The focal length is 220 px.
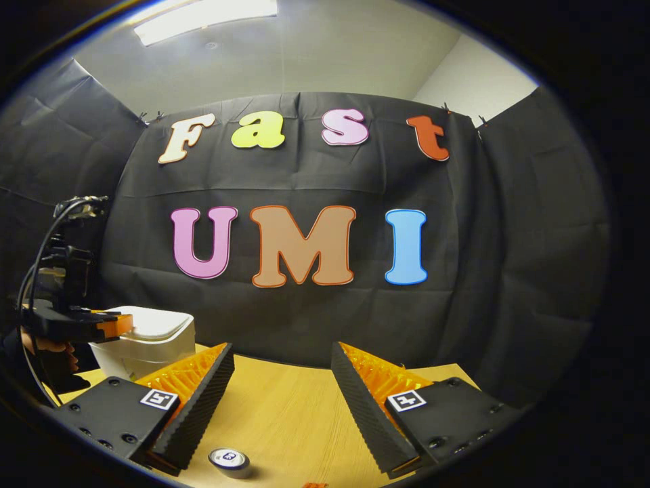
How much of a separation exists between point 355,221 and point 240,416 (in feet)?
2.564

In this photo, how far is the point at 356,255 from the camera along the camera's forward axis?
77.5 cm

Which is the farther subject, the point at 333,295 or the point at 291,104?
the point at 291,104

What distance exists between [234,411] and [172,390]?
54.6 centimetres

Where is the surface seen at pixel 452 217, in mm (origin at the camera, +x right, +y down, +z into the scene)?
(529, -135, 802)

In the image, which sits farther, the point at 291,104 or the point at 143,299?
the point at 291,104

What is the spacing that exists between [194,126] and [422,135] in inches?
43.97

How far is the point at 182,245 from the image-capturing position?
75.6cm

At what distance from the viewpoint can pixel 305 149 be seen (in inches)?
33.36

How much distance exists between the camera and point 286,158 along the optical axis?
0.826 metres

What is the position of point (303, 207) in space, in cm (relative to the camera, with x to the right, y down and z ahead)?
(-7.2, -14.9, 78.7)

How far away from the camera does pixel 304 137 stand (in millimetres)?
858

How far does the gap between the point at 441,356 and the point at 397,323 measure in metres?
0.313

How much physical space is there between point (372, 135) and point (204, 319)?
1.124 metres

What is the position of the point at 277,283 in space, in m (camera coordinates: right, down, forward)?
(-0.163, 0.156, 0.758)

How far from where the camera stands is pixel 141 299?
0.724 metres

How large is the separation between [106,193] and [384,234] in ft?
4.495

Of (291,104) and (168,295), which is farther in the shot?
(291,104)

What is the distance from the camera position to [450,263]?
77.4cm

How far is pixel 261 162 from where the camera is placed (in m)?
0.822

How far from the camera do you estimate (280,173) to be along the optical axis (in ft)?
2.664
